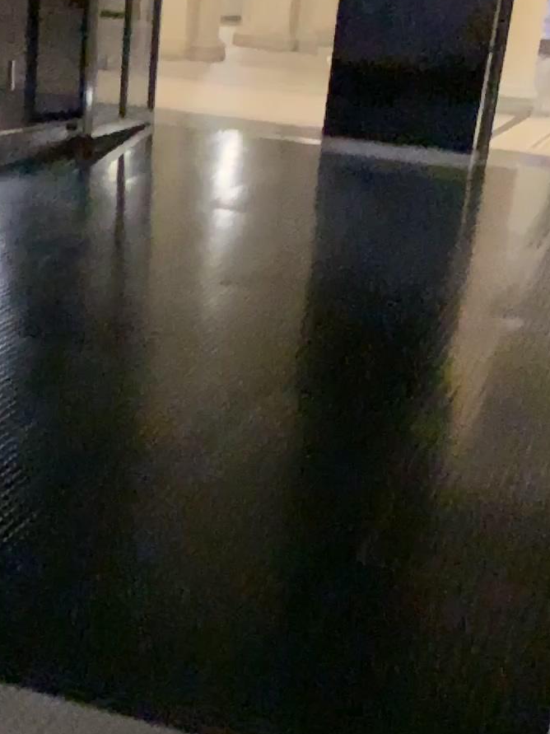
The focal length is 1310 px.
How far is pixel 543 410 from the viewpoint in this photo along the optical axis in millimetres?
4732

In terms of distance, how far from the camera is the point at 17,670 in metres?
2.83

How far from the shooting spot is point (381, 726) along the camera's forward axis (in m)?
2.76

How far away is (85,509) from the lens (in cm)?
358

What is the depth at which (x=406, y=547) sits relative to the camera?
3602 mm

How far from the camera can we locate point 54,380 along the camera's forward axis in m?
4.42

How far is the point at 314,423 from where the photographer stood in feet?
14.1

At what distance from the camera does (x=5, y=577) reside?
3.21 m

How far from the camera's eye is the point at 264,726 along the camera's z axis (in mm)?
2720
